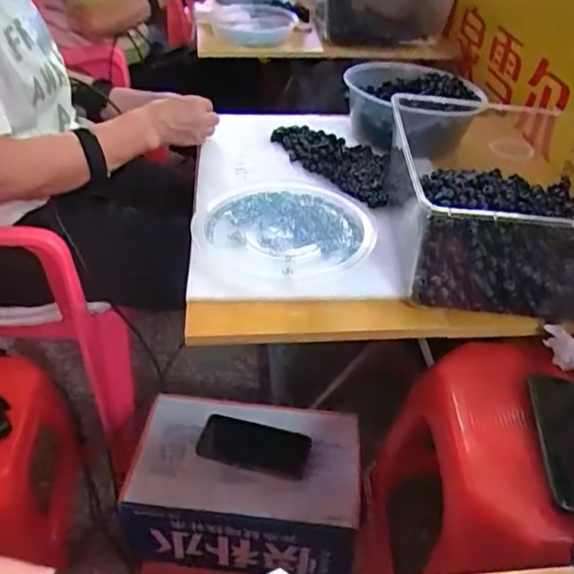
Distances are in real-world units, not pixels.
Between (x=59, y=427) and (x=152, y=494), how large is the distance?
0.864ft

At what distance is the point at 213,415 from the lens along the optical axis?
0.932 metres

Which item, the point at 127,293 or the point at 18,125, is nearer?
the point at 18,125

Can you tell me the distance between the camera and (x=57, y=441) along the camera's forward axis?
99.7 centimetres

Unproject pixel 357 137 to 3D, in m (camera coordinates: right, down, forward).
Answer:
(0.120, -0.254, 1.005)

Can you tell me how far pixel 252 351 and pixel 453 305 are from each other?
55.1cm

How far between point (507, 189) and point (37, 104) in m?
0.647

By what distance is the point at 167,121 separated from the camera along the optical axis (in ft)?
2.957

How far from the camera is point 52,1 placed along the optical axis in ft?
4.345

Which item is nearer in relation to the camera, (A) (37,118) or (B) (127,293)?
(A) (37,118)

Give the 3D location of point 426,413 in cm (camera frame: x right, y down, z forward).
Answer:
(15.8, 14.3, 67.2)

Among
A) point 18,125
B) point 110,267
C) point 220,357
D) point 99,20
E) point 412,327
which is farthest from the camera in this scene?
point 99,20

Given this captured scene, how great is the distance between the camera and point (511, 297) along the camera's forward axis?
65.5 cm

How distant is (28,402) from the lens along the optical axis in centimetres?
88.7

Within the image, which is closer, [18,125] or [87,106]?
[18,125]

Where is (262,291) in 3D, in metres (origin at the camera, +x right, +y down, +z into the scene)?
(-0.030, 0.005, 0.717)

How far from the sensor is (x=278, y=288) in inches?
28.07

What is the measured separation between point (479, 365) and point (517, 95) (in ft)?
2.356

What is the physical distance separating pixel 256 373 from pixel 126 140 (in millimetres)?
561

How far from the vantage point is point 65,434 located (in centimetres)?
98.9

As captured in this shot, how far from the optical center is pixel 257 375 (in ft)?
3.941

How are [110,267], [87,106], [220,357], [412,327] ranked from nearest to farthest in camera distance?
1. [412,327]
2. [110,267]
3. [87,106]
4. [220,357]

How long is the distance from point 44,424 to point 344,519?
0.521 m
